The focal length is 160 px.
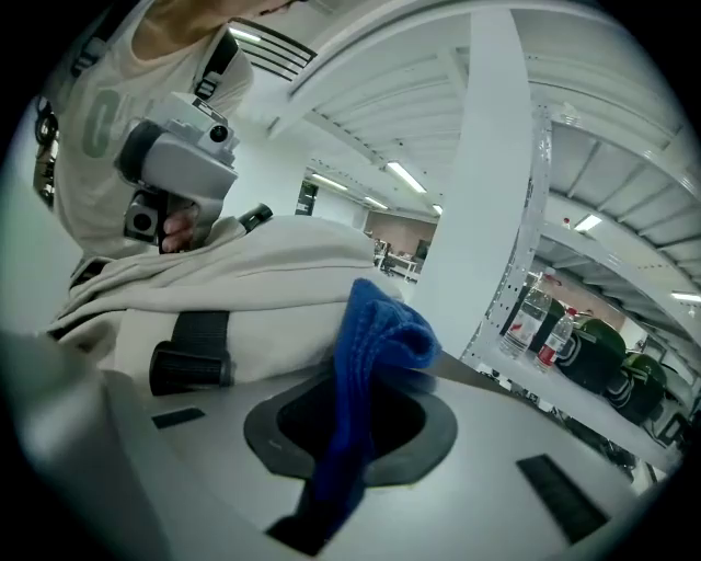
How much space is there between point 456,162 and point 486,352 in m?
0.587

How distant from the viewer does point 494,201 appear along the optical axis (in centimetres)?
33.0

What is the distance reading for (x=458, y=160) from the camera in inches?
14.84

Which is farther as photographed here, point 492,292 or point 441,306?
point 441,306

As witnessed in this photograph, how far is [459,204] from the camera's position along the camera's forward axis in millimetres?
395

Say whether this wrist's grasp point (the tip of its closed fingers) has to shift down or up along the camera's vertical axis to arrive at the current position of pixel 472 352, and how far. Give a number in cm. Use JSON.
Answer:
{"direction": "down", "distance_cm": 15.6}

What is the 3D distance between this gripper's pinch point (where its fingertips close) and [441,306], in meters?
0.430

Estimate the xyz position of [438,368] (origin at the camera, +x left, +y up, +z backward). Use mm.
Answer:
(-151, -159, -260)

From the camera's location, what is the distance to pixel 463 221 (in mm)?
392

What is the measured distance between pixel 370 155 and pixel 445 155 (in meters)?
1.493

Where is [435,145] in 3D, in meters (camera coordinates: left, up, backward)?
(-1.277, 2.160, -2.031)

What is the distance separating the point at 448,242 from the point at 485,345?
33.7cm

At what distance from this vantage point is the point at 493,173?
31.8 cm

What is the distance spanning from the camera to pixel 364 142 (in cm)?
265.3

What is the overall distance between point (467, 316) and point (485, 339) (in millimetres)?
115

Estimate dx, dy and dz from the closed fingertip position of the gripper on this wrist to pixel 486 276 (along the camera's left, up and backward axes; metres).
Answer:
(-0.348, 0.064, -0.255)

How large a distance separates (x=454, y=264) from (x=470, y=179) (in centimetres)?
25.1

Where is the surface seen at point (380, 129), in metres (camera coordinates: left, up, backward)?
(-0.422, 2.491, -2.142)

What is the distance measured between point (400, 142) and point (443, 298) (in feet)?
10.352

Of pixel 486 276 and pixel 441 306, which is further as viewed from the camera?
pixel 441 306

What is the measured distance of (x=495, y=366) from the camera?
38.7 centimetres

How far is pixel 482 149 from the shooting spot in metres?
0.323

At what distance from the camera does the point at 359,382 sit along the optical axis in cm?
8.5
